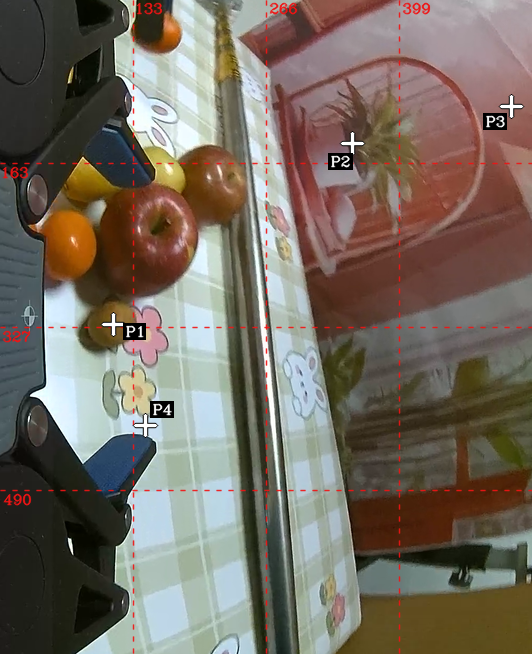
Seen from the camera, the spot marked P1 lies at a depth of 0.21 m.
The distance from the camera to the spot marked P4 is 0.23 m.
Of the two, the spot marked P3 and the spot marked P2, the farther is the spot marked P2.
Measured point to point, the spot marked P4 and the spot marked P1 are 0.07 m apart.
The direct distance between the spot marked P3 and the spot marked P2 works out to 0.32 m.
